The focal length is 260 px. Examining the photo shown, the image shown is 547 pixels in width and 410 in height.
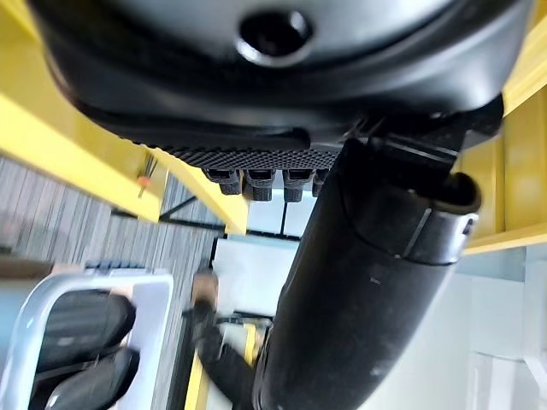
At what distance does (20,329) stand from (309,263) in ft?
1.493

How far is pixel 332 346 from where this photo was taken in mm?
71

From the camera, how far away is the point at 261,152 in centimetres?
7.4

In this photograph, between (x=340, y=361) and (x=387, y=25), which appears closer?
(x=387, y=25)

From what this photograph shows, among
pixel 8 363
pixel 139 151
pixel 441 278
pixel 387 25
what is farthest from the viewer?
pixel 139 151

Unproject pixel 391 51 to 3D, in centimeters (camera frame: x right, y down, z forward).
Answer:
(1.7, -2.6, 4.2)

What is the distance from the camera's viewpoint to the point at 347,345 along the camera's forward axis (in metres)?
0.069

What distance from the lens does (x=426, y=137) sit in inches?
2.02

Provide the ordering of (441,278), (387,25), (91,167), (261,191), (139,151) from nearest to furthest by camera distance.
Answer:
(387,25), (441,278), (261,191), (91,167), (139,151)

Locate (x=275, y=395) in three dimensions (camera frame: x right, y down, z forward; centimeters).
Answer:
(-0.4, 6.3, 9.2)

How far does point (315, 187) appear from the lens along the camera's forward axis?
5.77 inches

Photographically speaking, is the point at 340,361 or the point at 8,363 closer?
the point at 340,361

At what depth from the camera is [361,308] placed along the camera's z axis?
0.211 ft

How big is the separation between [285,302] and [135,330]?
2.506ft

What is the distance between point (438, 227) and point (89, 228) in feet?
4.016

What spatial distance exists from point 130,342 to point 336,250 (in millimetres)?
797

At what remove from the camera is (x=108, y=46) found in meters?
0.042

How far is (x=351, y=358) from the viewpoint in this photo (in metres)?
0.071

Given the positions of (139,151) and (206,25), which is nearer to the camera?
(206,25)

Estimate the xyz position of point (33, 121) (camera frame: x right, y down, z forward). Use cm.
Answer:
(-55.0, -20.5, 55.7)

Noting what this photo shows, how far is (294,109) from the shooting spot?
5.1 cm

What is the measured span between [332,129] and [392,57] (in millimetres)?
18

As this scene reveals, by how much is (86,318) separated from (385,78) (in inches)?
25.63
